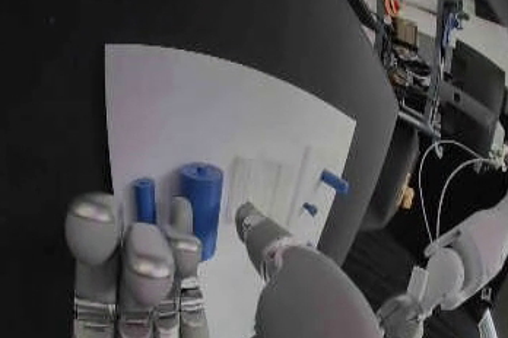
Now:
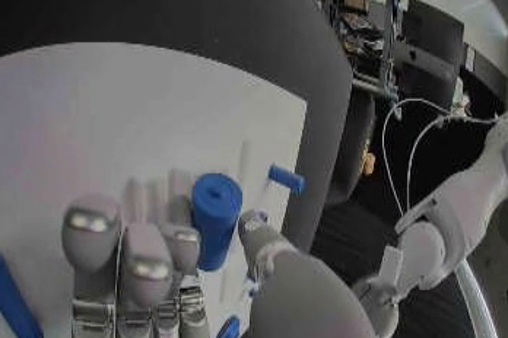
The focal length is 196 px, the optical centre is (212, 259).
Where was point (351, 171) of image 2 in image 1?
[389, 200]
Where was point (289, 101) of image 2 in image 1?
[339, 118]
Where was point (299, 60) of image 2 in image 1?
[354, 86]
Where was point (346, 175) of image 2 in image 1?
[384, 204]
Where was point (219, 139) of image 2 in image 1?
[293, 133]
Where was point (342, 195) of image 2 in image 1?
[377, 223]
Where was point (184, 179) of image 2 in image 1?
[268, 155]
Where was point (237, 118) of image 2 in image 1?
[306, 122]
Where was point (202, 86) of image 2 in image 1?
[289, 93]
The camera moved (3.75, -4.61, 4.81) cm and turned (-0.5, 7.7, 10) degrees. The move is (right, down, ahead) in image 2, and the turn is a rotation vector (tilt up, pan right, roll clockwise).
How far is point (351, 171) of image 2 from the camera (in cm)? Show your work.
In image 1: (389, 200)
Lens distortion: too large to triangulate
Depth ≈ 105.4 cm
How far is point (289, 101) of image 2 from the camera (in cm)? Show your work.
In image 1: (339, 118)
Lens distortion: too large to triangulate
Depth ≈ 20.0 cm
